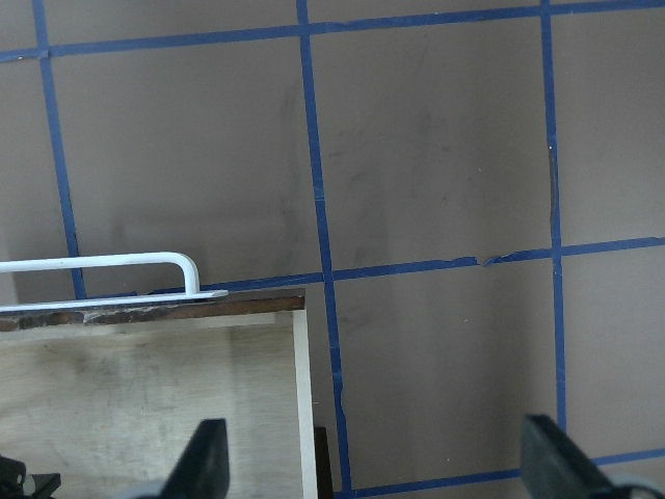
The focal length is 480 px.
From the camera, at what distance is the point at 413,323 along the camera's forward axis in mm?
500

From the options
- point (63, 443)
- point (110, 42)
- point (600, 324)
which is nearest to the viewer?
point (63, 443)

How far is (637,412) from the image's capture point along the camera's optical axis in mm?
530

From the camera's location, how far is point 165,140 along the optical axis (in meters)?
0.463

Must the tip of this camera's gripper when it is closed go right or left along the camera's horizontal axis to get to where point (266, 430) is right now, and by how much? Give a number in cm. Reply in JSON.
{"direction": "left", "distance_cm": 6.7}

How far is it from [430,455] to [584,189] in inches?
12.81

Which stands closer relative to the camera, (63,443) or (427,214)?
(63,443)

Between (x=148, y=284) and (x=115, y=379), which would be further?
(x=148, y=284)

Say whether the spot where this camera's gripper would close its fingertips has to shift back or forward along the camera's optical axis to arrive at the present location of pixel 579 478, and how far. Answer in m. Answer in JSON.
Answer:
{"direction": "back", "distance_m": 0.049}

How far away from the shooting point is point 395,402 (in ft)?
1.671

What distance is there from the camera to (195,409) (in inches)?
14.77

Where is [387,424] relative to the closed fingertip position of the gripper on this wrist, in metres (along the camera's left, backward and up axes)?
(-0.041, -0.352, -0.130)

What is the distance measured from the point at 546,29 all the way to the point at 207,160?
1.176 ft

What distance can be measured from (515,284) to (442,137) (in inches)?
6.74

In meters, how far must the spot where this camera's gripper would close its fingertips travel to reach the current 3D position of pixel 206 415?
0.255

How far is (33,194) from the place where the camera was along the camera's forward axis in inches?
18.16

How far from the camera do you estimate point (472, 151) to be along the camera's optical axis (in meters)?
0.484

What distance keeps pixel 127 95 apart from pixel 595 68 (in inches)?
18.21

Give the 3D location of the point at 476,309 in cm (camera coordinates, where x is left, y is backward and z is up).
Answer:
(-14.5, -50.3, -6.6)

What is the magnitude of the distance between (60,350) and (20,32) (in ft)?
0.987

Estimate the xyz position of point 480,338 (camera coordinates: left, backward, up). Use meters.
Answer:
(-0.150, -0.507, -0.097)

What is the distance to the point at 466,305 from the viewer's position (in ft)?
1.647

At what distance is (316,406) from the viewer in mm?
504

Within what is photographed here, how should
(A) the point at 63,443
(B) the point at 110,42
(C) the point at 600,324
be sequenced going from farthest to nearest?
(C) the point at 600,324
(B) the point at 110,42
(A) the point at 63,443

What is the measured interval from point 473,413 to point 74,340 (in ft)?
1.291

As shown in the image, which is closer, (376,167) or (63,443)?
(63,443)

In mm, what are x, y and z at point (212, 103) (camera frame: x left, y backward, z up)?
(121, -462, 138)
